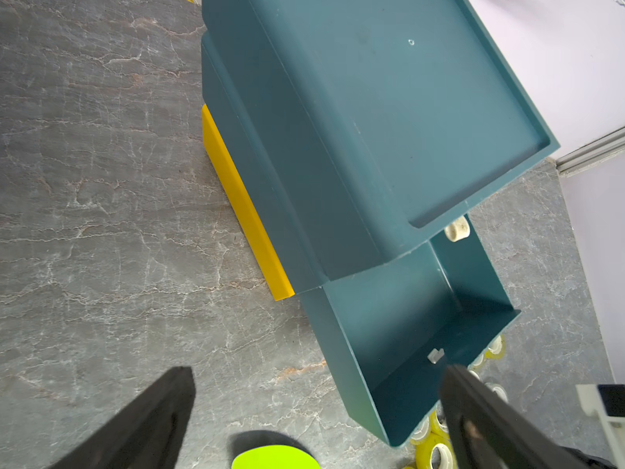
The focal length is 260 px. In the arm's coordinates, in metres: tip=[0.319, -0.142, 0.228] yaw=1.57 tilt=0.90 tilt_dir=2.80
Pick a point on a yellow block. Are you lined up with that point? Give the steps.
Yellow block: pixel (242, 202)
Spot straight below the gripper: (235, 351)
Offset right in the image ≈ -0.014 m, after correcting for the viewing angle (in raw pixels, the point is right of the landing spot)
Offset up in the image ≈ 0.134 m
Image right, in the arm's axes = (cos(yaw), sin(yaw)) = (cos(1.57), sin(1.57)) = (0.001, 1.000)
Image up, in the arm's axes = (-sin(yaw), cos(yaw)) = (-1.000, 0.001)
Move = offset right · image right + offset up · image up = -0.014 · (0.001, 1.000) + 0.134 · (-1.000, 0.001) = (-0.134, -0.014) m
New position = tip + move = (0.319, -0.142) + (-0.134, -0.014) = (0.185, -0.156) m
Distance to move = √((-0.134)² + (-0.014)²) = 0.135 m
Lined up (within 0.02 m)? 0.135 ≥ 0.02, so no
